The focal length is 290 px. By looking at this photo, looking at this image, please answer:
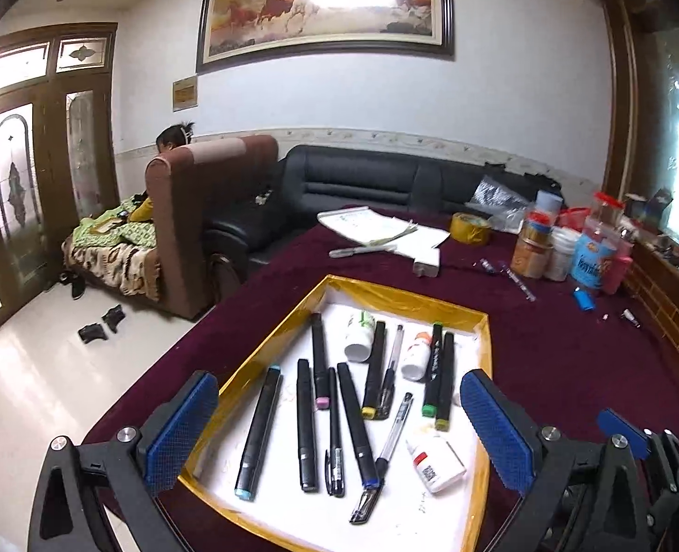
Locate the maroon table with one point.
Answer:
[563, 356]

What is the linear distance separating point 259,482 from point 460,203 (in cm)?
156.8

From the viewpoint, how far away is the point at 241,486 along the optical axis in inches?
6.68

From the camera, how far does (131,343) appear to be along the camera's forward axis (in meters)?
1.289

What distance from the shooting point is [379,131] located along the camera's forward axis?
1.661m

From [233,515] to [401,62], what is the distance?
79.27 inches

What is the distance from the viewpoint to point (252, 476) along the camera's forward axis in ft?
0.592

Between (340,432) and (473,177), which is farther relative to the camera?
(473,177)

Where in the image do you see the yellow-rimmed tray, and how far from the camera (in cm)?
(402,297), 37.4 cm

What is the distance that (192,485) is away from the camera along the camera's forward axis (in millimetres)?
154

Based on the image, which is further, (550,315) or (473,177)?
(473,177)

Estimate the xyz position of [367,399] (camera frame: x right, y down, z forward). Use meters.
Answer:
(0.027, 0.117, 0.256)

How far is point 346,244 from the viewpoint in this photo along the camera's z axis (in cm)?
59.2

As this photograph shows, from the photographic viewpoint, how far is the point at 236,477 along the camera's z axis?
0.182m

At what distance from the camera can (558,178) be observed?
140.8 centimetres

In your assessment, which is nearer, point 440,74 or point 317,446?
point 317,446

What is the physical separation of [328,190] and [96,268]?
1660 millimetres

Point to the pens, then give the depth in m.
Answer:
[306,430], 0.222 m

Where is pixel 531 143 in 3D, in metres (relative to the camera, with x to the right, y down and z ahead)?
(1.212, -0.853, 1.381)

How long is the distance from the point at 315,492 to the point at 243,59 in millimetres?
2362
